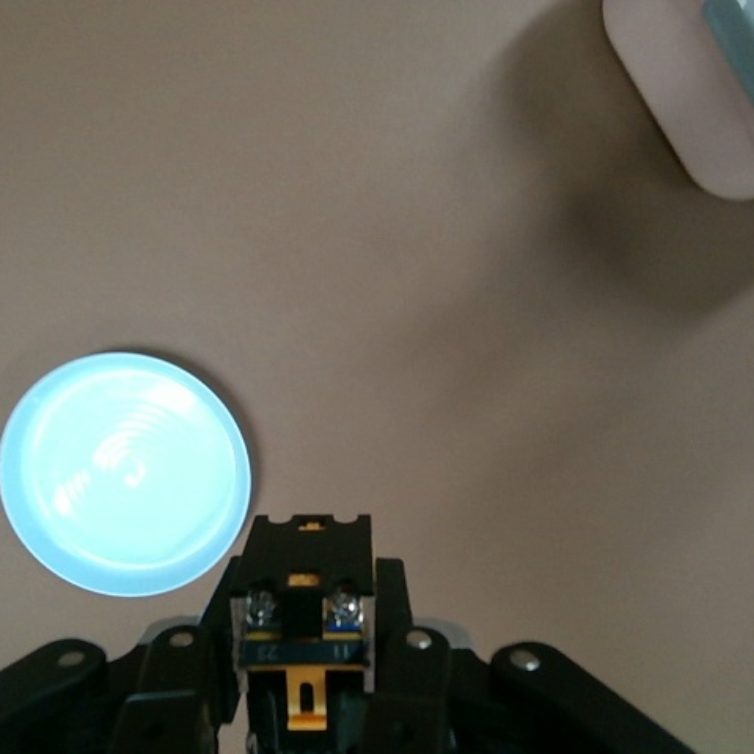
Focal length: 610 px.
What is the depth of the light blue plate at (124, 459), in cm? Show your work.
Physical size ≈ 18.5 cm
Opposite edges: (124, 354), (124, 596)
Size in the image = 596 - 354 = 242 px
Distance = focal length · physical size / size in the image = 610 · 18.5 / 242 = 46.6 cm
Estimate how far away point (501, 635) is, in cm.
49.5
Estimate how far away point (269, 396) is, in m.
0.46
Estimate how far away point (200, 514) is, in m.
0.47
